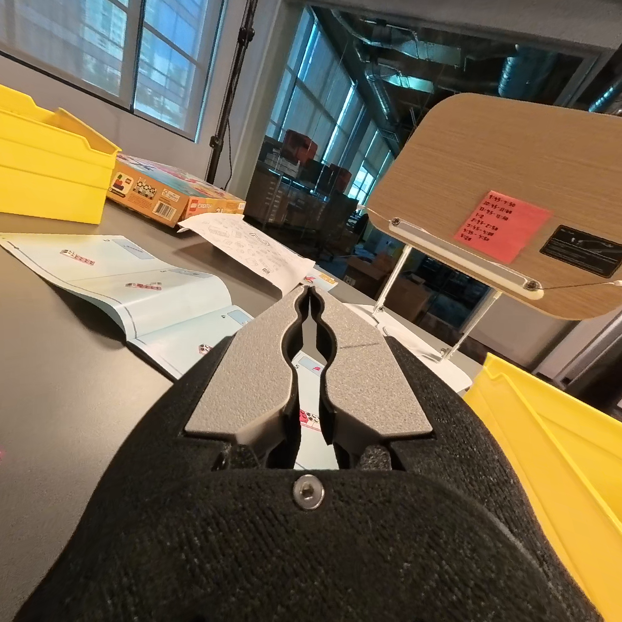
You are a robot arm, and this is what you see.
1. How far from the camera would you say the open pale-blue instruction booklet near (x=134, y=286) is in cm? No need to be exact. Just the number.
24
2. what is distance of the dark table near (x=60, y=363) to the camera
Report lengths in cm. No need to be exact. Just the number.
17
3. Depth to the spot at (x=250, y=47), please. Report lengths in cm. No need to be exact. Just the number.
277
4. What's the range from the camera to the white printed sheet near (x=249, y=248) in cm? No need to be exact. Just the number.
41
